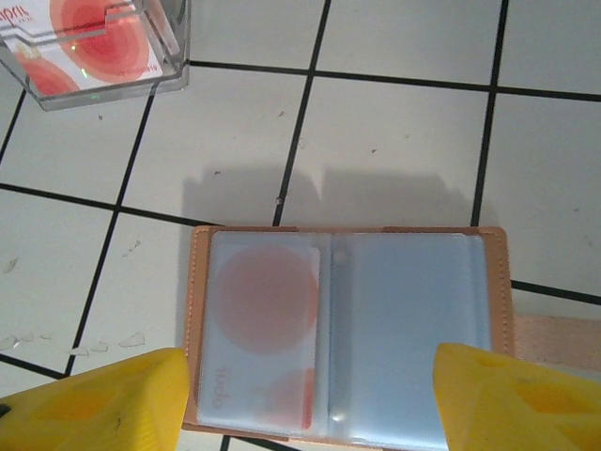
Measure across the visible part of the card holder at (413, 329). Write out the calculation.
Real size ≈ 16.0 cm
Opposite edges: (185, 337), (513, 339)
Size in pixels = √((513 − 185)² + (339 − 337)²) = 328 px
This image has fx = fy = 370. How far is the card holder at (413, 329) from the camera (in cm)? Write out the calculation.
Distance from the camera = focal length × real size / size in pixels = 370 × 16.0 / 328 = 18.0 cm
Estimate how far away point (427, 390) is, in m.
0.16
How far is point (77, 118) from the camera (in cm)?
24.2
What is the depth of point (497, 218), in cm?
18.1
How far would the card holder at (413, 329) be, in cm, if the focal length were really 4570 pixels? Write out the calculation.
Distance from the camera = focal length × real size / size in pixels = 4570 × 16.0 / 328 = 222.9 cm
